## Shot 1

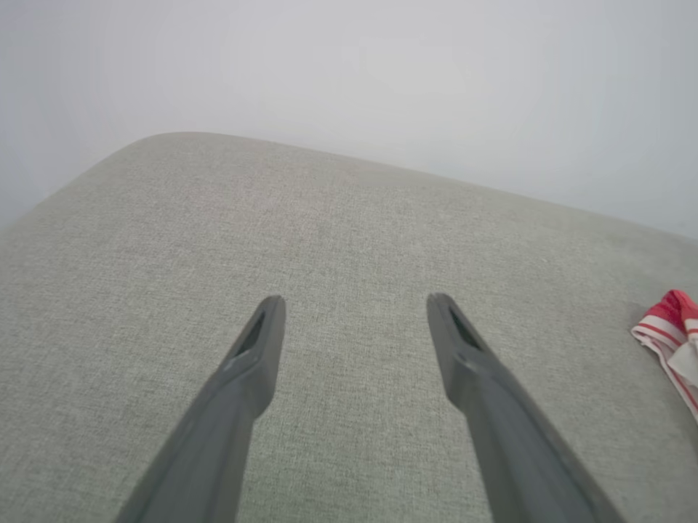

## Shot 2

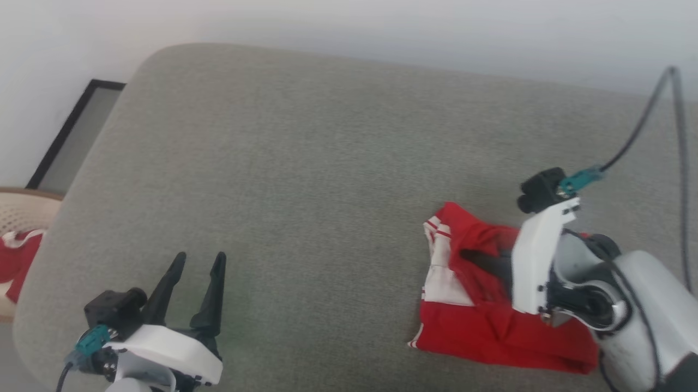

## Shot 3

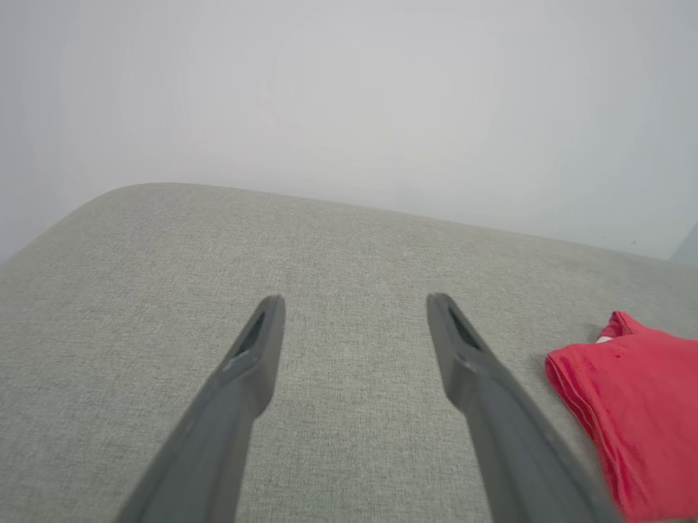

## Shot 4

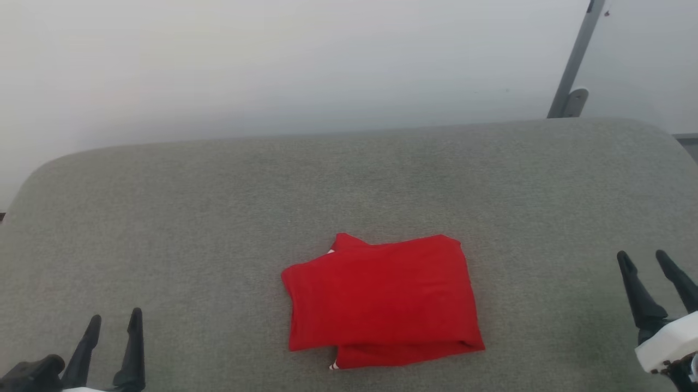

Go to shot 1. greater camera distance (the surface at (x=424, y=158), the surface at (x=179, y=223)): the surface at (x=424, y=158)
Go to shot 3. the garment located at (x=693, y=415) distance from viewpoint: 21 cm
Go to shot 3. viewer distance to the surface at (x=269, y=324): 9 cm
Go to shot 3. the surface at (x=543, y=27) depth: 49 cm
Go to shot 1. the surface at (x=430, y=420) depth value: 20 cm
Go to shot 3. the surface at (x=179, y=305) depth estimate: 28 cm
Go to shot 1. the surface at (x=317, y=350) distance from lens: 22 cm
